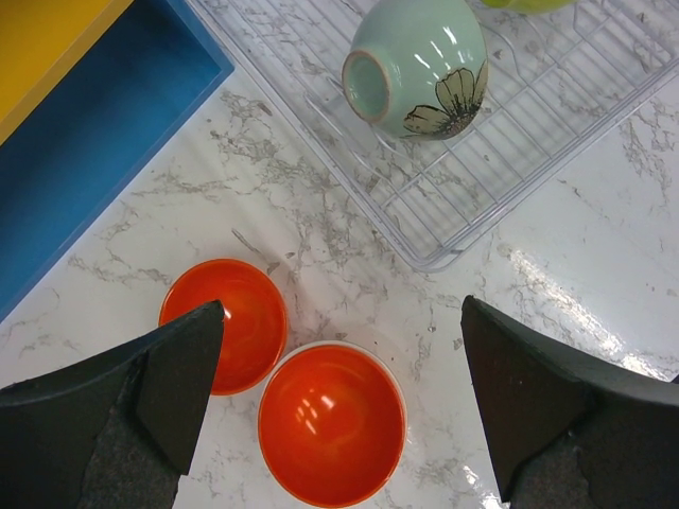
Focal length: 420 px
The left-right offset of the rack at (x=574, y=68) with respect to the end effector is 21.3 centimetres right.
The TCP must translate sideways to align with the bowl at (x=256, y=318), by 7.8 centimetres left.
